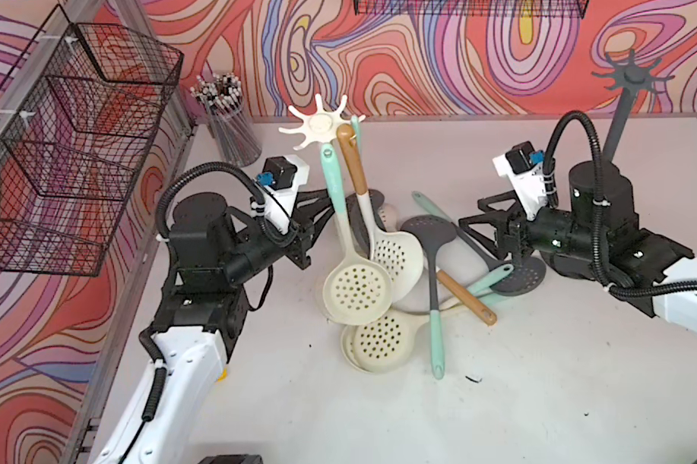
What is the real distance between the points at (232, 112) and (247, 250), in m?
0.45
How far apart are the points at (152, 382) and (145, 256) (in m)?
0.65
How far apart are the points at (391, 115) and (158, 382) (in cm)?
83.9
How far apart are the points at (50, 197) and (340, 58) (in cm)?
57.4
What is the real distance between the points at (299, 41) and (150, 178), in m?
0.41
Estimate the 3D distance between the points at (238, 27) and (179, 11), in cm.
10.8
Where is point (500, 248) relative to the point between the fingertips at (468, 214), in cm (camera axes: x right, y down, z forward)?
3.6, 3.8, -6.9
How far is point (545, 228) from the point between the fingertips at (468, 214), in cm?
12.5
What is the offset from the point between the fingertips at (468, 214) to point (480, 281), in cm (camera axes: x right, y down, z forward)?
3.4, 12.8, 17.7
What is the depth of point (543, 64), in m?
1.17
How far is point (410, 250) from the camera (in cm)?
87.8
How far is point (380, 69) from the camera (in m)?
1.16
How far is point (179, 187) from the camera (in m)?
0.54
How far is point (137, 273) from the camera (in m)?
1.04
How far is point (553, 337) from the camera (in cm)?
91.4
